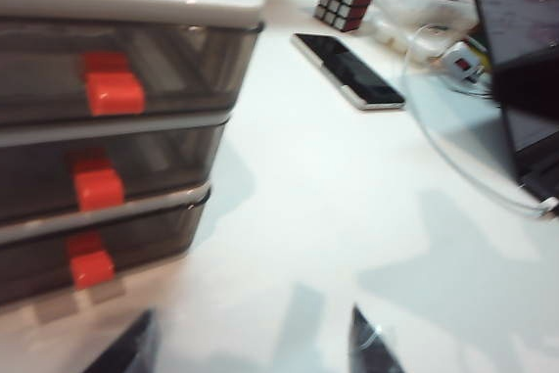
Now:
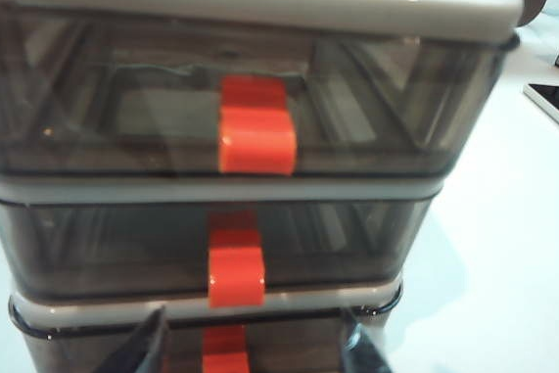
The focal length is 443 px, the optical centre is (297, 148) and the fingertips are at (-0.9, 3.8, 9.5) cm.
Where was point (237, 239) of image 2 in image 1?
[95, 165]
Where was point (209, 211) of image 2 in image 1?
[66, 149]
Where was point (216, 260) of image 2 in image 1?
[83, 181]
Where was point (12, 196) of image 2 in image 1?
out of view
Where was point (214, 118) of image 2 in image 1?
[77, 80]
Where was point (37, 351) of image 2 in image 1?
out of view
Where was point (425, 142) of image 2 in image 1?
[218, 87]
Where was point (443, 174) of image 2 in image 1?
[231, 107]
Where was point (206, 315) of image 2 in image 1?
[74, 225]
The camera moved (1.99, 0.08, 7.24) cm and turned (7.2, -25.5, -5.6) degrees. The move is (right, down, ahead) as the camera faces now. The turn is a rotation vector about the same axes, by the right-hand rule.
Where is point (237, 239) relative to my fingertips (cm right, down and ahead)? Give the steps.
In image 1: (95, 165)
Lens distortion: small
Corrected for the turn = (95, 165) rotated by (-7.2, 25.5, 5.6) degrees = (300, 209)
Parallax in x = 300 - 237 = 63 px
Pixels from centre = 300 - 297 = 3 px
Depth = (focal length * move right - pixels from centre * move ahead) / parallax = (443 * 1.99 - 3 * 7.24) / 63 = (881.57 - 21.72) / 63 = 859.85 / 63 = 13.6 cm
Right of the camera = (x - centre x) * depth / focal length = (237 - 297) * 13.6 / 443 = -1.8 cm
Down from the camera = (y - centre y) * depth / focal length = (239 - 148) * 13.6 / 443 = 2.8 cm
Offset = (right, down, depth) - fingertips = (-1.8, 2.8, 13.6) - (-0.9, 3.8, 9.5) = (-0.9, -1.0, 4.1) cm
Would closing now pinch that exact spot? no
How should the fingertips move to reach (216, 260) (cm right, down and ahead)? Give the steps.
In image 1: (83, 181)
Lens distortion: small
Corrected for the turn = (83, 181) rotated by (-7.2, 25.5, 5.6) degrees = (289, 222)
Parallax in x = 289 - 216 = 73 px
Pixels from centre = 289 - 297 = -8 px
Depth = (focal length * move right - pixels from centre * move ahead) / parallax = (443 * 1.99 - (-8) * 7.24) / 73 = (881.57 - (-57.92)) / 73 = 939.49 / 73 = 12.9 cm
Right of the camera = (x - centre x) * depth / focal length = (216 - 297) * 12.9 / 443 = -2.4 cm
Down from the camera = (y - centre y) * depth / focal length = (260 - 148) * 12.9 / 443 = 3.3 cm
Offset = (right, down, depth) - fingertips = (-2.4, 3.3, 12.9) - (-0.9, 3.8, 9.5) = (-1.5, -0.5, 3.4) cm
Would closing now pinch that exact spot? no
